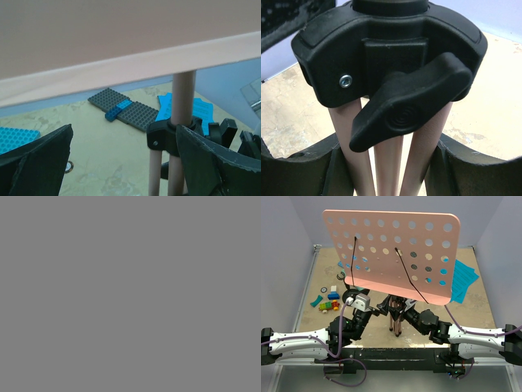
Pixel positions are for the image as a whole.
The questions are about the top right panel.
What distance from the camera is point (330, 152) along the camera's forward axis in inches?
2.99

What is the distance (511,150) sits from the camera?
34.2 cm

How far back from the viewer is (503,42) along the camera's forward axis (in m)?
0.555

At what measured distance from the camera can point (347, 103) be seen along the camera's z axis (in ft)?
0.227

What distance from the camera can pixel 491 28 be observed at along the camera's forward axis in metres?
0.599

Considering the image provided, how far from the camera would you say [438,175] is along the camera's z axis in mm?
82

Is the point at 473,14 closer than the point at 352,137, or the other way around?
the point at 352,137

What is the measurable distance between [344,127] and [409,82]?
0.130 feet

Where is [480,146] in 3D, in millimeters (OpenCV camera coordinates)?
(179, 97, 353)

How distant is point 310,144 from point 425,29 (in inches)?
16.06

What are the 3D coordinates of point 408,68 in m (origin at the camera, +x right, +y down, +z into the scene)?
(0.006, -0.010, 0.060)

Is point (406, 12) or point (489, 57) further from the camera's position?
point (489, 57)

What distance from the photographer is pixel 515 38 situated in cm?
56.1

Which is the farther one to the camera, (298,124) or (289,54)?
(289,54)

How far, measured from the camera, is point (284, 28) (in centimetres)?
5.7

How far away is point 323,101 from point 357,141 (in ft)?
0.060
